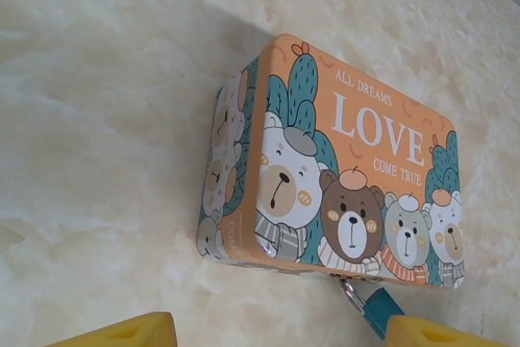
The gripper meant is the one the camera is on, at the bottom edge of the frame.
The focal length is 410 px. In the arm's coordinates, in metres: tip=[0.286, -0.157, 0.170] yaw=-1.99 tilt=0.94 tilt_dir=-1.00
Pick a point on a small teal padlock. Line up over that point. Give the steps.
Small teal padlock: at (380, 306)
Going straight down, the gripper lands at: (102, 317)
Error right in the image ≈ 0.176 m
Error up in the image ≈ 0.007 m
Image right, in the arm's axes = (cos(yaw), sin(yaw)) = (cos(-1.99), sin(-1.99)) = (-0.407, -0.913)
Image up, in the arm's axes = (-sin(yaw), cos(yaw)) = (0.913, -0.407)
Move = error right · image right + error up · image up = 0.176 · (-0.407, -0.913) + 0.007 · (0.913, -0.407) = (-0.065, -0.164) m
Goal = tip + move = (0.286, -0.157) + (-0.065, -0.164) = (0.221, -0.321) m
Distance to move = √((-0.065)² + (-0.164)²) = 0.176 m
Lined up to begin with (within 0.02 m)? 0.176 ≥ 0.02, so no
